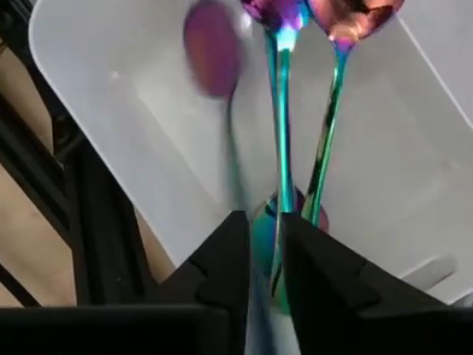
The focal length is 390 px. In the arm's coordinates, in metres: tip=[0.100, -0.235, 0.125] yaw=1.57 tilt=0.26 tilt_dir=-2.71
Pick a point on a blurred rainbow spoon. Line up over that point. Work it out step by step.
Blurred rainbow spoon: pixel (223, 74)
Spot straight below the gripper: (269, 166)
Gap right in the image: about -0.029 m
Gap up in the image: about 0.058 m
Image right, in the arm's axes = (cos(yaw), sin(yaw)) = (cos(1.57), sin(1.57)) = (0.001, 1.000)
Image up, in the arm's axes = (-sin(yaw), cos(yaw)) = (-1.000, 0.001)
Move = gap right * image right + gap up * image up = -0.029 * (0.001, 1.000) + 0.058 * (-1.000, 0.001) = (-0.058, -0.029) m
Target = tip + move = (0.100, -0.235) + (-0.058, -0.029) = (0.042, -0.264) m
Length of the move = sqrt((-0.058)^2 + (-0.029)^2) = 0.065 m
Lined up before moving (within 0.02 m)? 0.065 >= 0.02, so no
